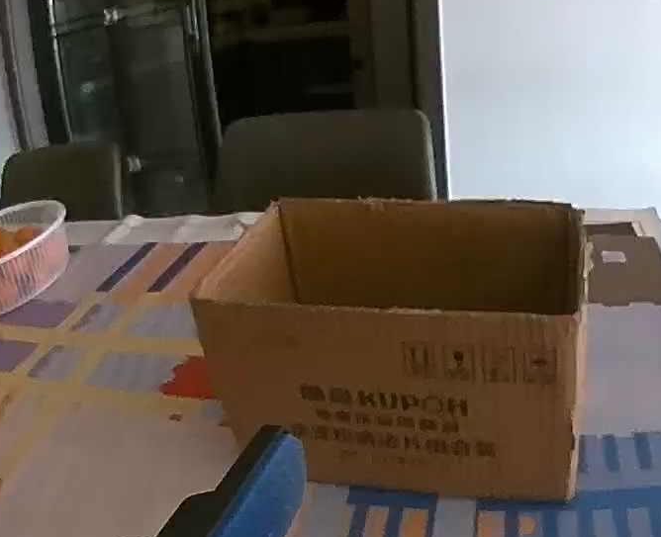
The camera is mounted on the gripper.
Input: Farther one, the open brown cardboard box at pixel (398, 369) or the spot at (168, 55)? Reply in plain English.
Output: The spot at (168, 55) is the farther one.
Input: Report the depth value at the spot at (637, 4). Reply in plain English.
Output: 47.8 inches from the camera.
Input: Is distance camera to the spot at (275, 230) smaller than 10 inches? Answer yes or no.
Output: No.
